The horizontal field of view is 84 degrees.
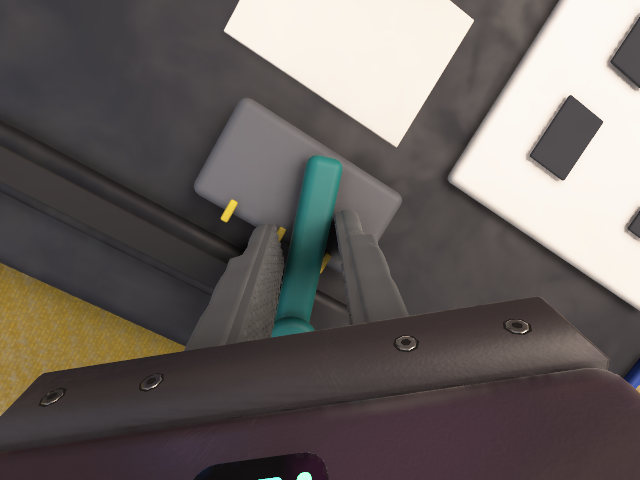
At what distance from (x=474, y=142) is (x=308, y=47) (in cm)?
10.6

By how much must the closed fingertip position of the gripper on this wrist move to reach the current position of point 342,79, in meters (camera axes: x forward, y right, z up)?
(0.006, 0.018, 0.086)

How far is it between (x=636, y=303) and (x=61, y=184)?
35.2 cm

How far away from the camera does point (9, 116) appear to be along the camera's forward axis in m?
0.176

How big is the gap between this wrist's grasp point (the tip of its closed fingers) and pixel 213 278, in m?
0.055

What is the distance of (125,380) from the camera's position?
7.2 centimetres

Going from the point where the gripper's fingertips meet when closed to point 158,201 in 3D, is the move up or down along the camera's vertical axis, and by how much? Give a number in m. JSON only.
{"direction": "up", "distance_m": 0.020}

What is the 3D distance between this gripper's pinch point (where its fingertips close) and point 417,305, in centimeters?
9.0

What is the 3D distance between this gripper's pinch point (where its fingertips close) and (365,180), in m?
0.043

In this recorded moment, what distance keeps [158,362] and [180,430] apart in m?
0.022

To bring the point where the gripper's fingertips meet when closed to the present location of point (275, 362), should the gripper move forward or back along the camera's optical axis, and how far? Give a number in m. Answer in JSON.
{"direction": "back", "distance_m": 0.117}

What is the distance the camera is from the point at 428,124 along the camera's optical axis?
0.204 metres

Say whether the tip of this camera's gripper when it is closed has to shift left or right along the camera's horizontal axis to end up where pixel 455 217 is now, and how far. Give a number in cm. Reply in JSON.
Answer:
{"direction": "right", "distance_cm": 8.9}

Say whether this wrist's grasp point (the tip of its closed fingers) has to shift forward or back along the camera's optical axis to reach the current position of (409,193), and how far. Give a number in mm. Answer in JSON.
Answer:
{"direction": "forward", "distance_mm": 25}

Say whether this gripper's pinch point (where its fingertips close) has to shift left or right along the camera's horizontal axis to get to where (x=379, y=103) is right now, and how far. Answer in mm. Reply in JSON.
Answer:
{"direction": "right", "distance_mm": 39}

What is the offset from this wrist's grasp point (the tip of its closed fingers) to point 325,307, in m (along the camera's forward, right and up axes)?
(0.020, 0.009, -0.040)

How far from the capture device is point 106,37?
17.5 cm

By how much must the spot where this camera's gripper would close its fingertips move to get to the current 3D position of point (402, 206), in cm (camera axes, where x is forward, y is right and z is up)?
(2.6, 5.5, 1.9)

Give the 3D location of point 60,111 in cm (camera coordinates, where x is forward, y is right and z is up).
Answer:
(17.8, -13.1, 6.5)

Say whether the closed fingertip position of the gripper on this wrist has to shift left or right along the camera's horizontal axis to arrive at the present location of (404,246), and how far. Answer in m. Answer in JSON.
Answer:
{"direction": "right", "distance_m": 0.058}
